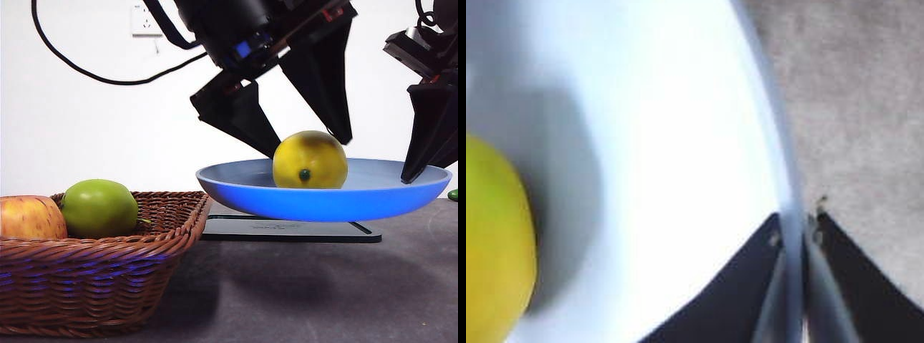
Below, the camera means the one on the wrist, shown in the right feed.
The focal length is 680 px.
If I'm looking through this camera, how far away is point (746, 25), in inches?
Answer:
~4.4 inches
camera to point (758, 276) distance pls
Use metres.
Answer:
~0.103 metres
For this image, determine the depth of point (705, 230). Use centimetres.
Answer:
~16.0 centimetres
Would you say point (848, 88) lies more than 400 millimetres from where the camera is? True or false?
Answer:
false
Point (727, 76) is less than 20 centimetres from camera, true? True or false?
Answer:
true
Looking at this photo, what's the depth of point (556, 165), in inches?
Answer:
~7.6 inches
